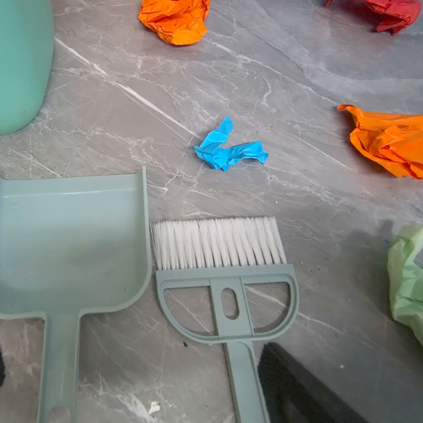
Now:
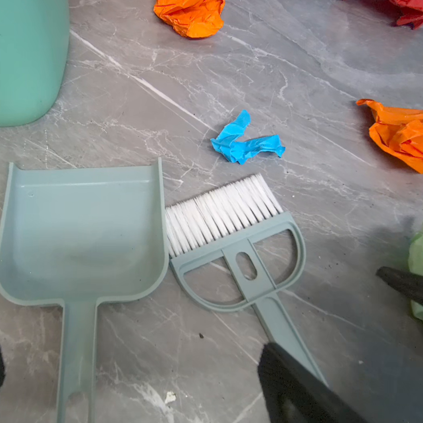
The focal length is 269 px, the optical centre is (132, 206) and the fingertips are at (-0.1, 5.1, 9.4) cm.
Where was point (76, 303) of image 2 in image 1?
[58, 315]
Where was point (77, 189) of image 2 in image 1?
[62, 198]
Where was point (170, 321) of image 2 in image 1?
[154, 330]
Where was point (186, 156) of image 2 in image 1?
[170, 164]
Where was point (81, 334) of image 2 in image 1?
[63, 346]
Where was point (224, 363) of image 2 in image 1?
[208, 371]
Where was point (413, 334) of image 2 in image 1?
[393, 337]
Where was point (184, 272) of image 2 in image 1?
[165, 288]
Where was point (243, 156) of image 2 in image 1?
[227, 163]
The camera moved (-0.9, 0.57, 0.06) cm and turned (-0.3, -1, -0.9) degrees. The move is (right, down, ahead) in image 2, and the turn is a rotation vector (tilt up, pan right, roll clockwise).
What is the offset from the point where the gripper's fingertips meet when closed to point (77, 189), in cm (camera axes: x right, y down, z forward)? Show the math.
In image 1: (62, 198)
Lens distortion: small
With the camera's turn undone = (62, 198) rotated by (0.3, 1, 0.9) degrees = (67, 196)
Shift in x = 67 − 77 = -10 px
Pixels from centre = 67 − 132 = -65 px
Depth = (focal length × move right − pixels from centre × move ahead) / shift = (269 × (-0.9) − (-65) × 0.06) / (-10) = (-242.1 − (-3.9)) / (-10) = -238.2 / (-10) = 23.8 cm
Right of the camera = (x − centre x) × depth / focal length = (77 − 132) × 23.8 / 269 = -4.9 cm
Down from the camera = (y − centre y) × depth / focal length = (189 − 206) × 23.8 / 269 = -1.5 cm
From the fingertips = (right, down, depth) − fingertips = (-4.9, -1.5, 23.8) − (-0.1, 5.1, 9.4) = (-4.8, -6.6, 14.4) cm
Between the fingers? no
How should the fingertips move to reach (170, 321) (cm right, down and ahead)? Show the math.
In image 1: (154, 330)
Lens distortion: small
With the camera's turn undone = (154, 330) rotated by (0.3, 1, 0.9) degrees = (157, 329)
Shift in x = 157 − 170 = -13 px
Pixels from centre = 157 − 132 = 25 px
Depth = (focal length × move right − pixels from centre × move ahead) / shift = (269 × (-0.9) − 25 × 0.06) / (-13) = (-242.1 − 1.5) / (-13) = -243.6 / (-13) = 18.7 cm
Right of the camera ≈ 2.6 cm
Down from the camera ≈ 7.5 cm
From the fingertips = (right, down, depth) − fingertips = (2.6, 7.5, 18.7) − (-0.1, 5.1, 9.4) = (2.7, 2.4, 9.3) cm
Between the fingers? no
